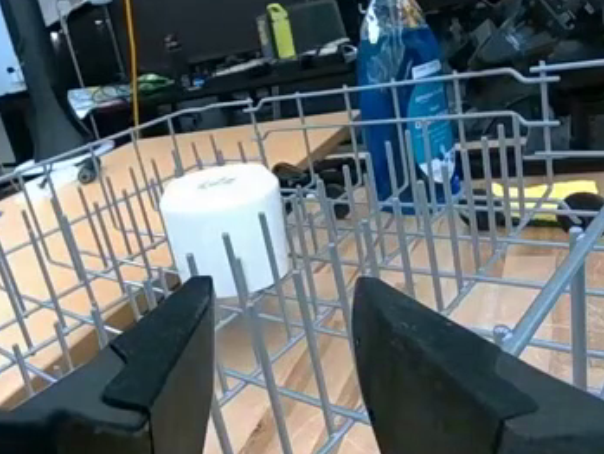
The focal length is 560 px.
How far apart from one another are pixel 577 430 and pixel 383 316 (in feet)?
0.126

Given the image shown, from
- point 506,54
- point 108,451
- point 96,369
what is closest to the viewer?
point 108,451

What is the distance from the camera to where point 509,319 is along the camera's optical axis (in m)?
0.427

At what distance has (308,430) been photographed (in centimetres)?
35.9

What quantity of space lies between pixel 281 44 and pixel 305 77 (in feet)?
1.475

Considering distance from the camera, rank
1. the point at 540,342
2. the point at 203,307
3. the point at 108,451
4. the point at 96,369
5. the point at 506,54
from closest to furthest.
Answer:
the point at 108,451 → the point at 96,369 → the point at 203,307 → the point at 540,342 → the point at 506,54

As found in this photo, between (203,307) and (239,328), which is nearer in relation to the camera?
(203,307)

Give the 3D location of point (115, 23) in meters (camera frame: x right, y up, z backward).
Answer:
(-1.202, 1.307, -3.433)

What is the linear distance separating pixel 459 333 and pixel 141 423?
48mm

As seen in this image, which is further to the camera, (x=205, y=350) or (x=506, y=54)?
(x=506, y=54)

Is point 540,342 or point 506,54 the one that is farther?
point 506,54

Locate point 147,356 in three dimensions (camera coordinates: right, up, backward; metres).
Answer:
(-0.020, -0.017, -0.071)

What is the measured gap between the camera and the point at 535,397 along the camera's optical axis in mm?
66

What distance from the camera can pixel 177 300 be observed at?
0.094m

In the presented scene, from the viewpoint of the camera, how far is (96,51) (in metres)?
3.488

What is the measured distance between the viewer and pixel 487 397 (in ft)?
0.219

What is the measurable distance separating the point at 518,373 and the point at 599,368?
0.334 metres

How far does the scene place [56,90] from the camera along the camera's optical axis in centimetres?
188.7

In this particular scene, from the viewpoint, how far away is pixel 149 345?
0.075 m

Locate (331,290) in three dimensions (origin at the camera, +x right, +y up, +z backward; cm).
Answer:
(2.5, -5.8, -52.5)

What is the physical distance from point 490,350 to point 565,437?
0.077 feet

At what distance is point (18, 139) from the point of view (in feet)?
10.741
